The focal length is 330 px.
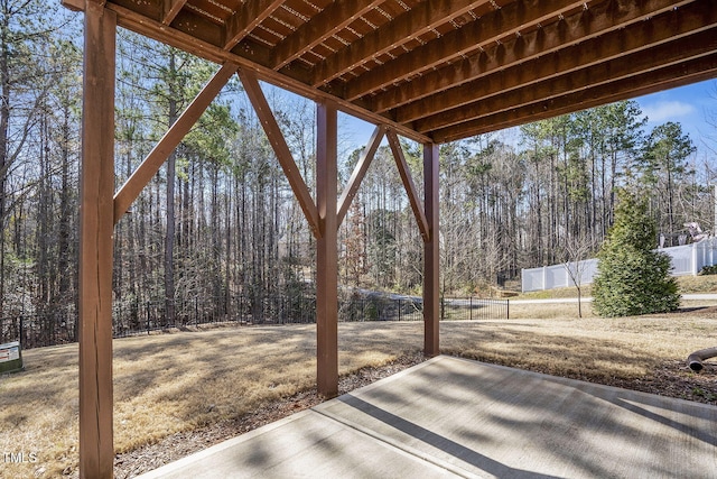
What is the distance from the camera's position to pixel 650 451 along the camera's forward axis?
2299mm

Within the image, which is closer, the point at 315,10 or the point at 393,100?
the point at 315,10

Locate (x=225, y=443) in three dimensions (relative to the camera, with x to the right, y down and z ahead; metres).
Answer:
(-0.95, 1.45, 2.38)

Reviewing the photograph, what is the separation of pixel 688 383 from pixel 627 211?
7351mm

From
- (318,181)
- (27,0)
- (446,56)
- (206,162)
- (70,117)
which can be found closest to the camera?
(446,56)

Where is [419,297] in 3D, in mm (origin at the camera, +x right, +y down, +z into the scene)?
(2878, 2746, 15703)

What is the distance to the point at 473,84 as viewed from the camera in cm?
342

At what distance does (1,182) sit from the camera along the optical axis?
7.77 metres

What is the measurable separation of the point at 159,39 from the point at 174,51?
28.3ft

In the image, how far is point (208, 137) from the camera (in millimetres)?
9266

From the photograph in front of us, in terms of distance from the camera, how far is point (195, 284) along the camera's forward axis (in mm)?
11516

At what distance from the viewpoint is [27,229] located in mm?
10047

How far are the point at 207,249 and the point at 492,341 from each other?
10642 mm

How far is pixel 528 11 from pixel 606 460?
3.03 m

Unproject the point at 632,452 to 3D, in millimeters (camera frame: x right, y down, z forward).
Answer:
(1878, 1459, 2283)

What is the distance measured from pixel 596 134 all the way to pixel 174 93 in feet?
75.9

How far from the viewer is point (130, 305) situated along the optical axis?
9797mm

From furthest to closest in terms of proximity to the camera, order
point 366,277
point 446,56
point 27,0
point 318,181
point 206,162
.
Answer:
point 366,277 → point 206,162 → point 27,0 → point 318,181 → point 446,56

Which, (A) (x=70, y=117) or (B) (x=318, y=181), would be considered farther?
(A) (x=70, y=117)

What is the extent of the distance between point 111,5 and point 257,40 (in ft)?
3.31

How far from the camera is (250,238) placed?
14.2 metres

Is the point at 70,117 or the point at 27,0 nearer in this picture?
the point at 27,0

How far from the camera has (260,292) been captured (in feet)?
43.3
